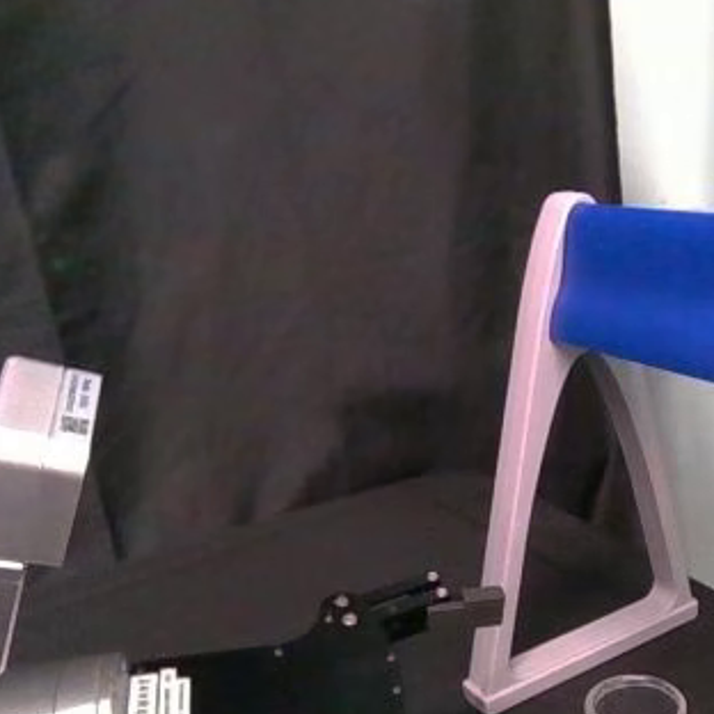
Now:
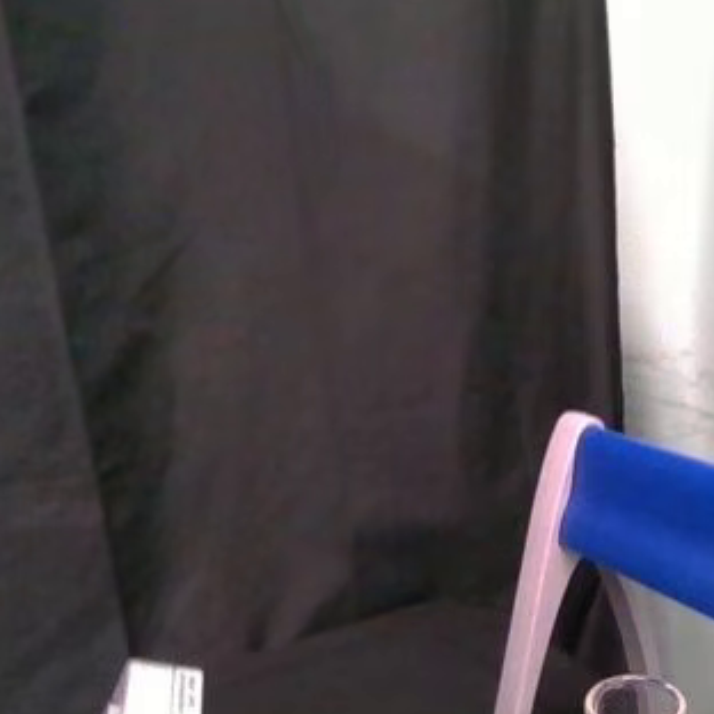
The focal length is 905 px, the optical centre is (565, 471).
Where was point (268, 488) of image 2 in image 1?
[246, 346]
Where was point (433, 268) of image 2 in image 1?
[413, 102]
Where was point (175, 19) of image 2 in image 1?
out of view
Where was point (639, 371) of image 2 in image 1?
hidden
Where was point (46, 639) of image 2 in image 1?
hidden
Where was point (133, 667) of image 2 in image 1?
[10, 363]
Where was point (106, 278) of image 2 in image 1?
[50, 102]
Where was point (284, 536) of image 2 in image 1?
[267, 399]
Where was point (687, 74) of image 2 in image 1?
out of view
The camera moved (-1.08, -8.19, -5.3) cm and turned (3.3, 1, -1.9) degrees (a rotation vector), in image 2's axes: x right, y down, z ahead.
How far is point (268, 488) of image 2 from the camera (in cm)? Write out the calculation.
Match in image 1: (246, 346)
Lens distortion: small
With the camera's turn undone = (246, 346) rotated by (-3.3, -1, 1.9) degrees = (234, 387)
Shift in y = 387 - 488 = -101 px
Pixels from centre = 387 - 471 = -84 px
Depth = (focal length * move down - pixels from centre * move ahead) / shift = (905 * (-8.19) - (-84) * (-5.3)) / (-101) = (-7411.95 - 445.2) / (-101) = -7857.15 / (-101) = 77.8 cm
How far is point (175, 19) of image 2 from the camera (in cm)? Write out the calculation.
Match in image 1: out of view, so can't triangulate
Depth ~ 64.0 cm
